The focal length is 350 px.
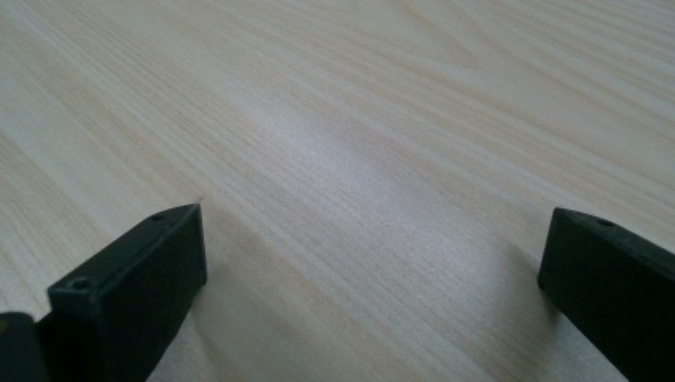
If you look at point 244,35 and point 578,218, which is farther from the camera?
point 244,35

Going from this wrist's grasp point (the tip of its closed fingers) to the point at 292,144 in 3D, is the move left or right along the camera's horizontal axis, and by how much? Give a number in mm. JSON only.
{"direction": "left", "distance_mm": 24}

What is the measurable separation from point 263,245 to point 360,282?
3.0 cm

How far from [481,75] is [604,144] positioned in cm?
4.8

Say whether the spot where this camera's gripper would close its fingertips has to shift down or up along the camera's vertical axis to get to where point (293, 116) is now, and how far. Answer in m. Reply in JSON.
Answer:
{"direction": "up", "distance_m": 0.033}

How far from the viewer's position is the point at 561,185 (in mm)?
111

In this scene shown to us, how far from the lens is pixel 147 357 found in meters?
0.062

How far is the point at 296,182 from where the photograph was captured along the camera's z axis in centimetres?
11.1

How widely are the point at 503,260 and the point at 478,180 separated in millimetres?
26

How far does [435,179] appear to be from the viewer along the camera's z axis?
112mm

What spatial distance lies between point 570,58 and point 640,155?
0.047 m

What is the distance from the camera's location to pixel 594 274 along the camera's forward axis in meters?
0.068

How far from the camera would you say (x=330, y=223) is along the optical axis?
10.5cm

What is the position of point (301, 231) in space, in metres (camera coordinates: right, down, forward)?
(-0.011, 0.012, 0.104)

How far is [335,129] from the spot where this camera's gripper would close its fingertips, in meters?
0.031

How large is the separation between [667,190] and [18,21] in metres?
0.255

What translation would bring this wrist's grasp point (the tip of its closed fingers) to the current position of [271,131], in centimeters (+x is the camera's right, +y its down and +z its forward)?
(-3.2, -2.7, 0.8)

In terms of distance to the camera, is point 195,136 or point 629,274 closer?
point 629,274

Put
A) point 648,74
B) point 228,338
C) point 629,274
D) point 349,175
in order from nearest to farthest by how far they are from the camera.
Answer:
1. point 629,274
2. point 228,338
3. point 349,175
4. point 648,74

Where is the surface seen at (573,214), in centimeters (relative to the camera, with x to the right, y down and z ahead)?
(5.1, 0.5, 7.4)

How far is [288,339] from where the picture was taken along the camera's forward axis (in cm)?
9.0

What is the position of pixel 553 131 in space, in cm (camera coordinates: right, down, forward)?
(7.6, -2.1, 12.0)

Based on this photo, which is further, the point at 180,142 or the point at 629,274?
the point at 180,142

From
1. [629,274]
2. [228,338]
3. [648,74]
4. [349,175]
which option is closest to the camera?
[629,274]

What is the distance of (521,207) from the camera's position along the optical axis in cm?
10.7

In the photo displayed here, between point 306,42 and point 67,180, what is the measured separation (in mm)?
99

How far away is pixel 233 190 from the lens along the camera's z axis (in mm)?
110
